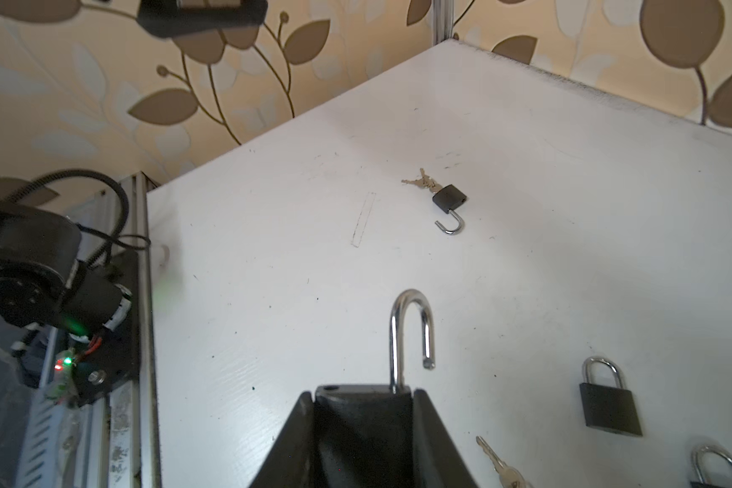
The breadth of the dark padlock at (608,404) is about 3.7 centimetres.
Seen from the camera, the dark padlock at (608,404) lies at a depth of 21.2 centimetres.
